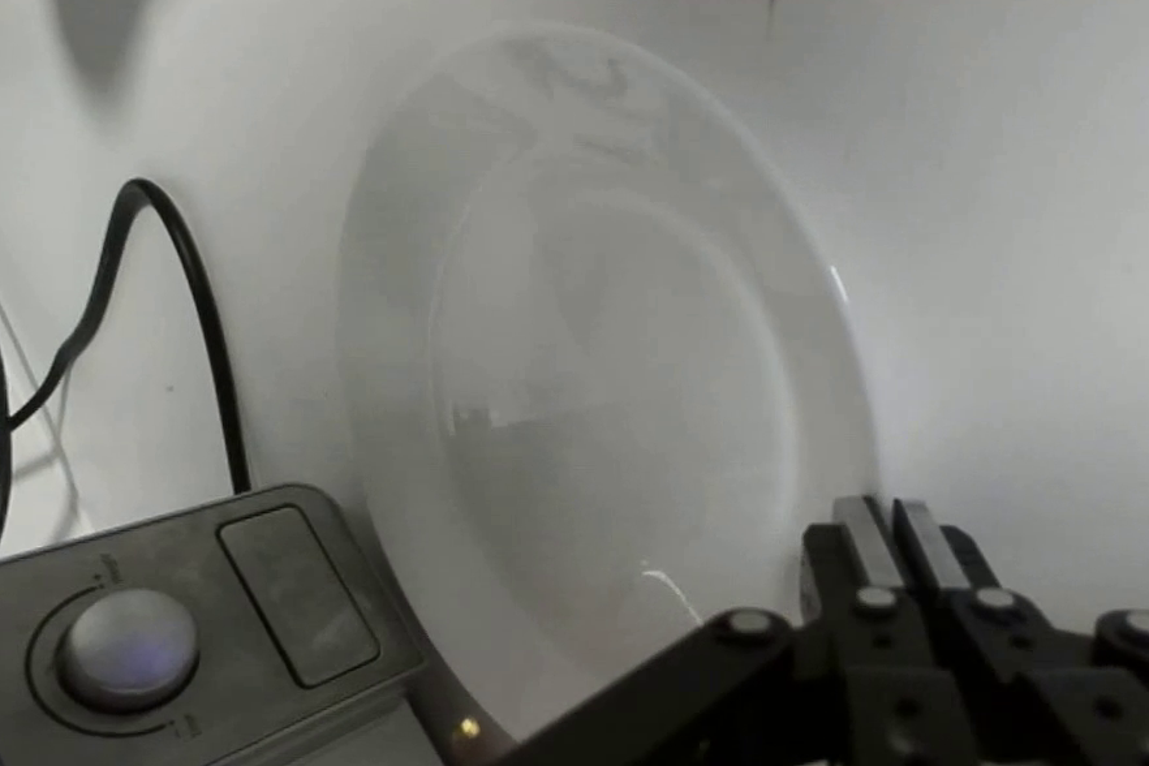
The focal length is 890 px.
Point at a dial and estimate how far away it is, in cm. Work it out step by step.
Location: (129, 652)
Endpoints: (127, 590), (127, 713)
Span in the image = 713 − 590 = 123 px
Actual span ≈ 3.2 cm
Depth = focal length × actual span / span in the image = 890 × 3.2 / 123 = 23.2 cm
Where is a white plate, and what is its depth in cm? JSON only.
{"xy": [615, 375], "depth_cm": 22.5}
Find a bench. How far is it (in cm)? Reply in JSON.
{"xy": [1123, 309], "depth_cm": 14.7}
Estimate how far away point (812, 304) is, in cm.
18.3
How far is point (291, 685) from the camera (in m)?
0.265
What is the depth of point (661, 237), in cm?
20.4
